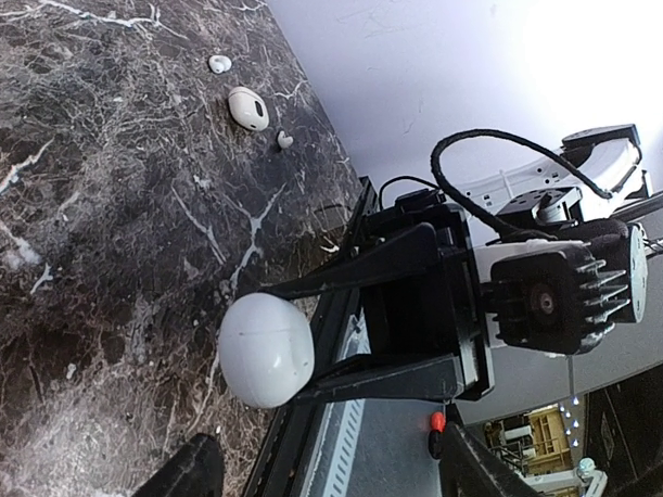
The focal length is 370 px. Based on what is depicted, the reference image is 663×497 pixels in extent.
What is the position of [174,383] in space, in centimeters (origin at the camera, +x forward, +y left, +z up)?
(19.4, 9.2, -7.9)

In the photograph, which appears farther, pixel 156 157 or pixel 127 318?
pixel 156 157

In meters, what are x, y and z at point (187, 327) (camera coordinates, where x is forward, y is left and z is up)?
(0.220, 0.091, -0.050)

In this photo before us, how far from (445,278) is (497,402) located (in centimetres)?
141.6

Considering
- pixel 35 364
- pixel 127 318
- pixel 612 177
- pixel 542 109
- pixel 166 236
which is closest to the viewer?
pixel 35 364

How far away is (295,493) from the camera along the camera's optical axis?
0.805ft

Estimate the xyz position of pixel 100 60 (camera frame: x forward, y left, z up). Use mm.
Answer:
(206, 164, 135)

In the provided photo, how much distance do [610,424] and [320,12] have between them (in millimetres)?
5963

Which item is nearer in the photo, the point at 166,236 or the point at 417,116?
the point at 166,236

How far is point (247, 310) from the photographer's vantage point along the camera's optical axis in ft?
0.369

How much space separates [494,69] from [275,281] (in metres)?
0.620

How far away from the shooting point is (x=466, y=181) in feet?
2.545

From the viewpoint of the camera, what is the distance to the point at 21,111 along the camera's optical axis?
0.144 metres

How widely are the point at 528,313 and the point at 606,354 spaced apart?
1.434 metres

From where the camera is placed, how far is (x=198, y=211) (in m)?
0.266

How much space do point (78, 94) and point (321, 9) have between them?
61.6 centimetres

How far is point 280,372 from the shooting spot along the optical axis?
10.9cm

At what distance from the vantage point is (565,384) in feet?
3.950

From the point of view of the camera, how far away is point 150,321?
0.641 ft

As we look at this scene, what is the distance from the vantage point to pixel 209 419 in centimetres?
20.7

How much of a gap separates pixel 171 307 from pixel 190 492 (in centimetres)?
16.1

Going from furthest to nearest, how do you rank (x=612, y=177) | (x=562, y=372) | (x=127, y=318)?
(x=562, y=372) > (x=612, y=177) > (x=127, y=318)

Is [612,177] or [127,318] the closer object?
[127,318]
